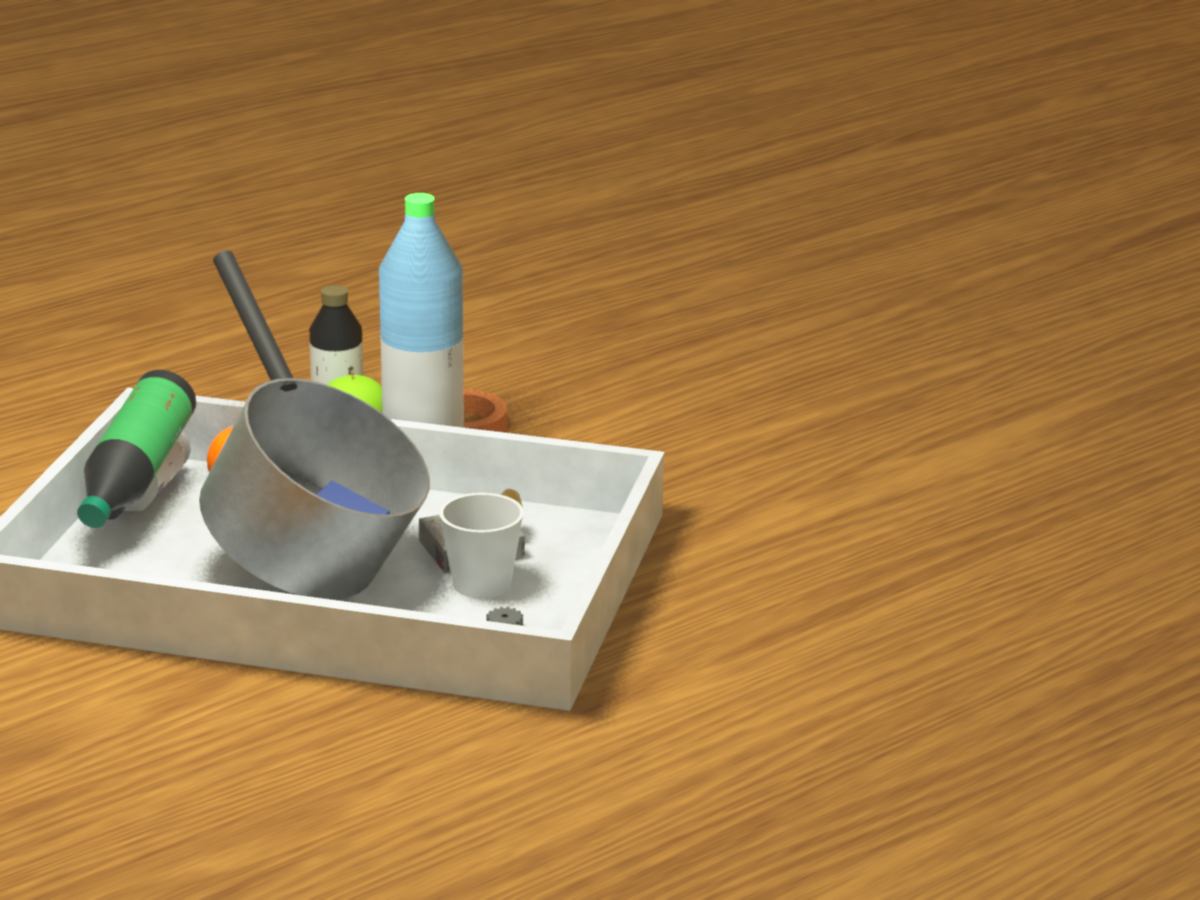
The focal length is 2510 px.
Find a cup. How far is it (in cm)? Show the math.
Location: (481, 542)
Edge pixels: (482, 493), (482, 597)
Span in the image = 597 - 493 = 104 px
Actual span ~ 10.7 cm
Distance = focal length * actual span / span in the image = 2510 * 10.7 / 104 = 258.2 cm
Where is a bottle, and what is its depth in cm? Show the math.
Location: (135, 444)
Edge pixels: (105, 433), (159, 467)
Span in the image = sqrt((159 - 105)**2 + (467 - 433)**2) = 64 px
Actual span ~ 6.4 cm
Distance = focal length * actual span / span in the image = 2510 * 6.4 / 64 = 251.0 cm
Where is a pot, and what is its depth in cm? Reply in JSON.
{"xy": [314, 455], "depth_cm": 256.8}
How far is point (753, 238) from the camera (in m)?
3.38
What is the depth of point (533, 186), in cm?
354.9
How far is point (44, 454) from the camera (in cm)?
275.9
